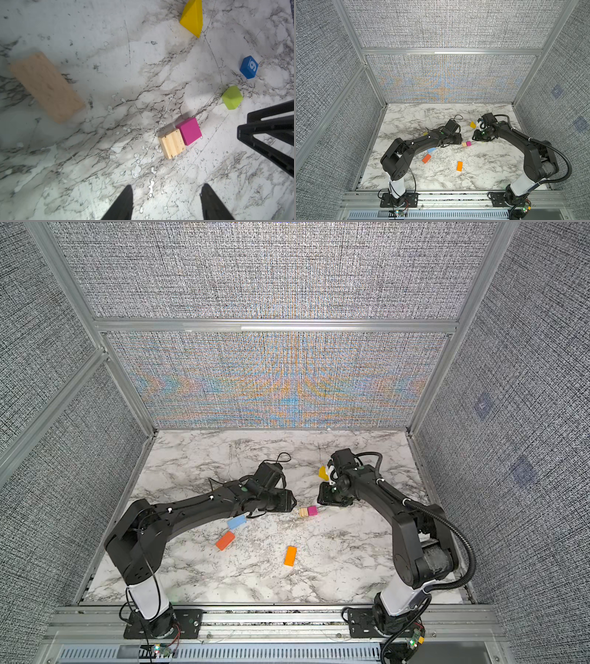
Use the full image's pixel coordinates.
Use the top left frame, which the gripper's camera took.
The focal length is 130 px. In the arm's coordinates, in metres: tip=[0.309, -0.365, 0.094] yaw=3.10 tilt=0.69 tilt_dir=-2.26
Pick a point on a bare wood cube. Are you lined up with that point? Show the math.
Bare wood cube: pixel (172, 143)
Going straight down, the gripper lands at: (135, 162)
Gap right in the picture: about 0.045 m
Gap up in the picture: about 0.023 m
Picture right, in the arm's axes = (cos(yaw), sin(yaw)) = (cos(3.10), sin(3.10)) = (-0.999, 0.042)
Picture up, in the arm's axes = (-sin(yaw), cos(yaw)) = (-0.042, -0.999)
Move = gap right * picture right + gap up * picture up = 0.045 * (-0.999, 0.042) + 0.023 * (-0.042, -0.999) = (-0.046, -0.021) m
Target = tip + move = (0.309, -0.365) + (-0.046, -0.021) = (0.263, -0.386) m
Length of the move = sqrt((-0.046)^2 + (-0.021)^2) = 0.051 m
Lined up (within 0.02 m)? 0.051 >= 0.02, so no
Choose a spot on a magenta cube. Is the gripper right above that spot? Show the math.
Magenta cube: pixel (189, 131)
Going straight down, the gripper lands at: (135, 162)
Gap right in the picture: about 0.072 m
Gap up in the picture: about 0.038 m
Picture right, in the arm's axes = (cos(yaw), sin(yaw)) = (cos(3.10), sin(3.10)) = (-0.999, 0.042)
Picture up, in the arm's axes = (-sin(yaw), cos(yaw)) = (-0.042, -0.999)
Move = gap right * picture right + gap up * picture up = 0.072 * (-0.999, 0.042) + 0.038 * (-0.042, -0.999) = (-0.074, -0.035) m
Target = tip + move = (0.309, -0.365) + (-0.074, -0.035) = (0.235, -0.400) m
Length of the move = sqrt((-0.074)^2 + (-0.035)^2) = 0.082 m
Lined up (within 0.02 m)? 0.082 >= 0.02, so no
